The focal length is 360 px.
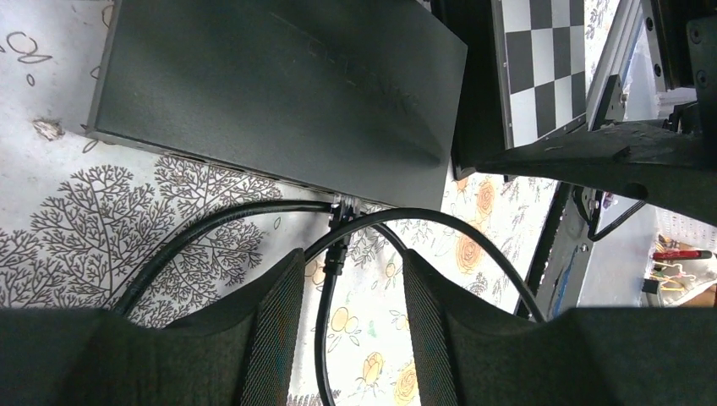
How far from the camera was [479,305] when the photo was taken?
8.8cm

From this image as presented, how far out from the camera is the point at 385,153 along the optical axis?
0.17 metres

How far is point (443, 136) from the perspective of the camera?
19.9 cm

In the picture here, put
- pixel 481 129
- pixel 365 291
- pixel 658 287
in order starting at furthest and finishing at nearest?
pixel 658 287, pixel 481 129, pixel 365 291

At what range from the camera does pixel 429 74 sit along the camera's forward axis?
0.18m

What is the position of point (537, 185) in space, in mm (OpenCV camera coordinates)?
(171, -20, 349)

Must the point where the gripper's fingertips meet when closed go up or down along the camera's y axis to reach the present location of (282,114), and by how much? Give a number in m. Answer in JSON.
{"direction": "up", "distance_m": 0.052}

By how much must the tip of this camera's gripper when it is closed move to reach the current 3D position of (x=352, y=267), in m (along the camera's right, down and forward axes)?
(-0.002, 0.014, 0.045)

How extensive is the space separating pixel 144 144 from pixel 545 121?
0.25 metres

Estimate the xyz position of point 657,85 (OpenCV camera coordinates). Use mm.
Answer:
(134, -54, 162)

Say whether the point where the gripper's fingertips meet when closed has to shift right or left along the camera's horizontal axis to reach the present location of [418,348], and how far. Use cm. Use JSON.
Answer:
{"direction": "right", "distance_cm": 2.0}

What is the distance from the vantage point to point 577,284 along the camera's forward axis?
44.4cm

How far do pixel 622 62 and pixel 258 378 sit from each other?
63.6 centimetres

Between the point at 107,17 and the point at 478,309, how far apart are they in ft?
0.46

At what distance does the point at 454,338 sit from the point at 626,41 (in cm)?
63.5

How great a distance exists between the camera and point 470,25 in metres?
0.21

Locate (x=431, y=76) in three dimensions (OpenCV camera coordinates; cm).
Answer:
(3.7, -6.7, 18.7)

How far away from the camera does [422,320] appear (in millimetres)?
106

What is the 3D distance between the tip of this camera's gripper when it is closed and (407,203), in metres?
0.05

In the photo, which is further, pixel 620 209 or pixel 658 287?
pixel 658 287

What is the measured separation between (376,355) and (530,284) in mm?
219

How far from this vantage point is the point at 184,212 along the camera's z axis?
135mm

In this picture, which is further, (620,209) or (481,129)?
(620,209)

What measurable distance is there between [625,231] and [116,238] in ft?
2.38

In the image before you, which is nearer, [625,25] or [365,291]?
[365,291]

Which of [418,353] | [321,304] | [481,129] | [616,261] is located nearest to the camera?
[418,353]

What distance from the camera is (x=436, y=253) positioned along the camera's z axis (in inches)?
9.67
